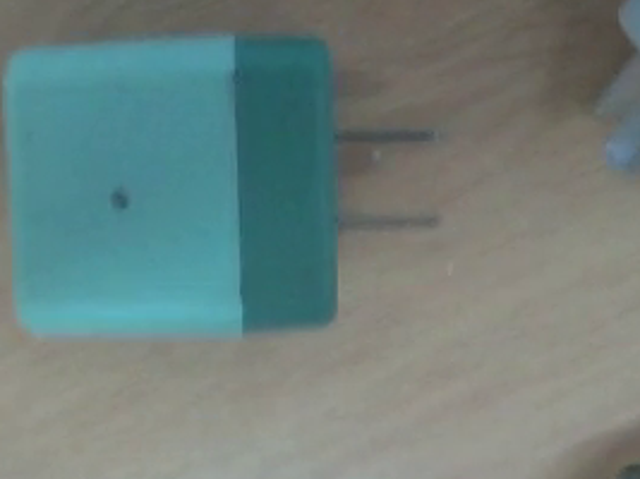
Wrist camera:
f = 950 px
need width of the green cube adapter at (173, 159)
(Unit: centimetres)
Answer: 4.4 centimetres
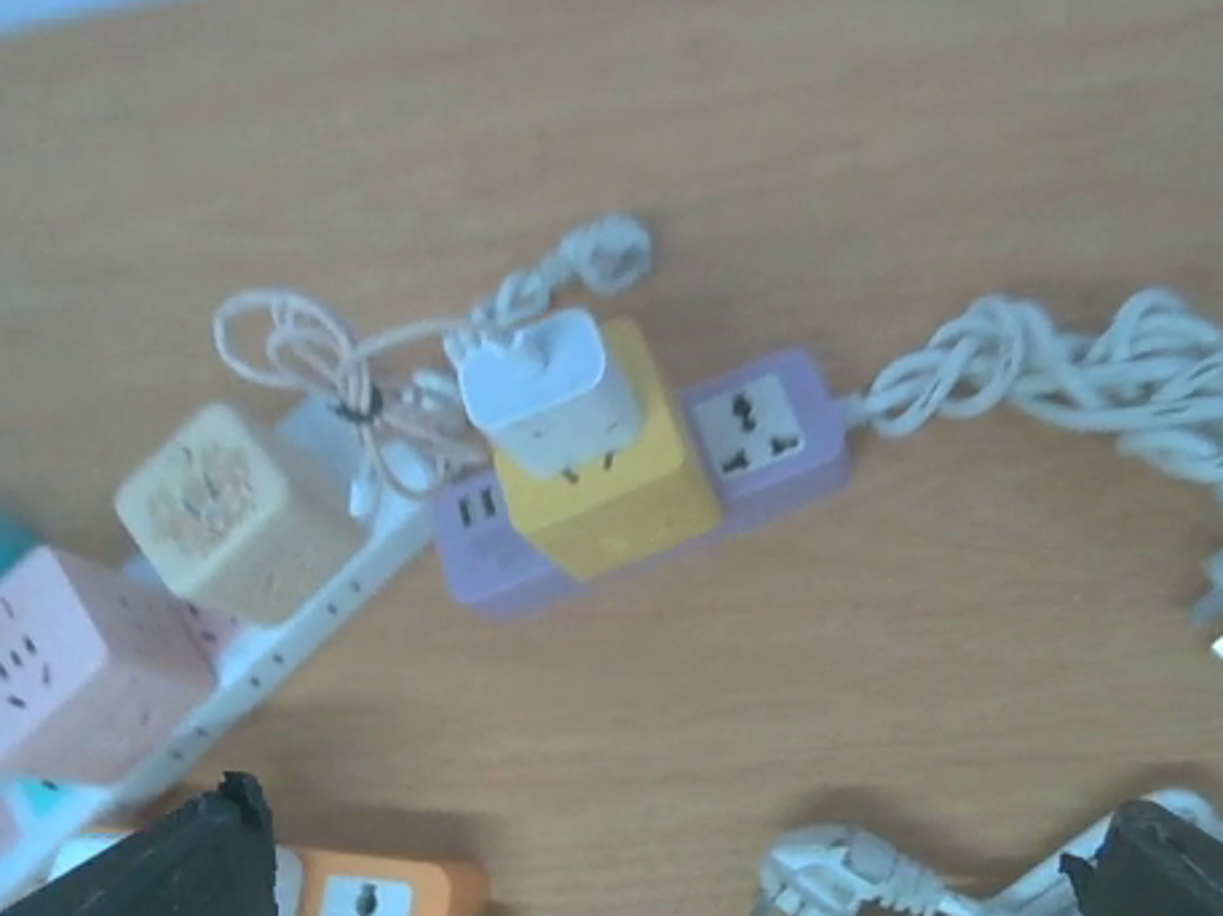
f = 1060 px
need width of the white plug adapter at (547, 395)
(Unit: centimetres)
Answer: 4.2 centimetres
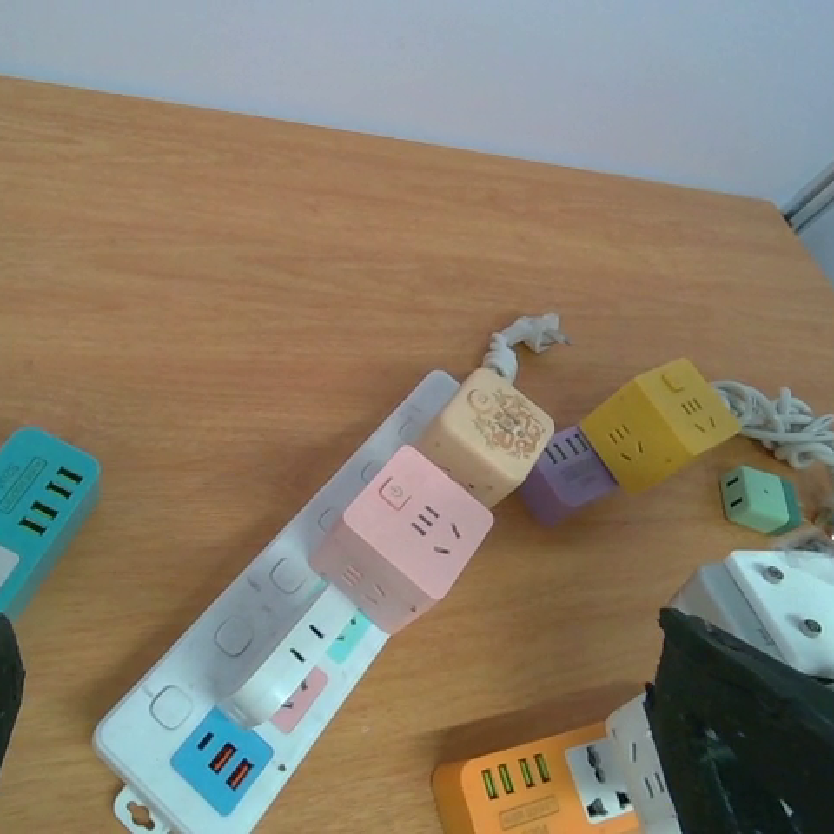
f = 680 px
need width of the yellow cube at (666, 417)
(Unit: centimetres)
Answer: 7.9 centimetres
